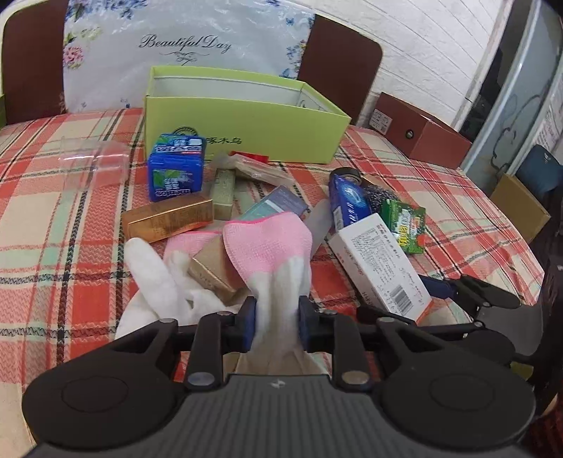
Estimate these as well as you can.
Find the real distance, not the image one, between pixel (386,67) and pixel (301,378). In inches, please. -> 29.0 inches
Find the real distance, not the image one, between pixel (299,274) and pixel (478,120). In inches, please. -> 46.9 inches
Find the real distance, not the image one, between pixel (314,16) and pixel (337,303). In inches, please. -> 20.9 inches
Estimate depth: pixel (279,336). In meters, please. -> 0.127 meters
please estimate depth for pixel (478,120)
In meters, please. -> 0.798 meters
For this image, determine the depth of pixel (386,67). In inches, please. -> 21.1 inches
